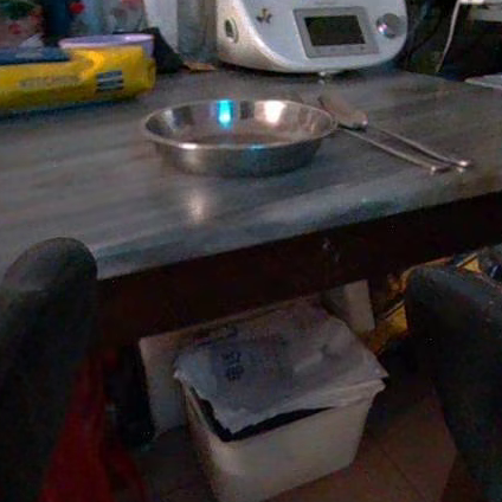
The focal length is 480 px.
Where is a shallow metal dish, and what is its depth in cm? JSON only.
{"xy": [229, 136], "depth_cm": 41.5}
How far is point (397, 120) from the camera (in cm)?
48.2
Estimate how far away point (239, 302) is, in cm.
31.0
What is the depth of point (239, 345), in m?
0.868
